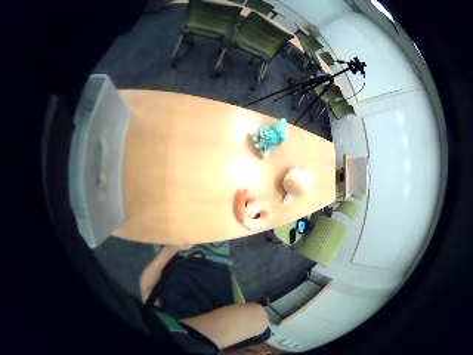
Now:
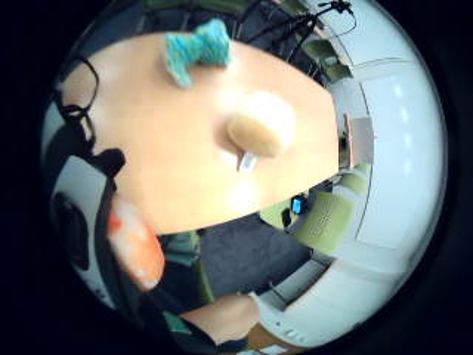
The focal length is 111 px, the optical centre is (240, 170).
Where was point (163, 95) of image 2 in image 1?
[253, 162]
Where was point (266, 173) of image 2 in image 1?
[292, 205]
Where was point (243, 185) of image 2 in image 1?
[282, 211]
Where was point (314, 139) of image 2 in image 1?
[319, 182]
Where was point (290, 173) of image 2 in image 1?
[303, 204]
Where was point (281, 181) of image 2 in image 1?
[299, 209]
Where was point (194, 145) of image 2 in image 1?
[265, 191]
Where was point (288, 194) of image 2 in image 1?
[301, 216]
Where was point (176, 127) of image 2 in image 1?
[259, 181]
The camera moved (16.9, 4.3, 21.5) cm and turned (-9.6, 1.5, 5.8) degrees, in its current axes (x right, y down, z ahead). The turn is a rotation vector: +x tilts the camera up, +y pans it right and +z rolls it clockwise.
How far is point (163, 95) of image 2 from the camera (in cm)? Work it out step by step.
Same point in image 1: (253, 162)
Lens distortion: too large to triangulate
Depth by eye ≈ 15.1 cm
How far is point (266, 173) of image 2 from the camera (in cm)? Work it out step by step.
Same point in image 1: (292, 205)
Lens distortion: too large to triangulate
Depth by eye ≈ 26.8 cm
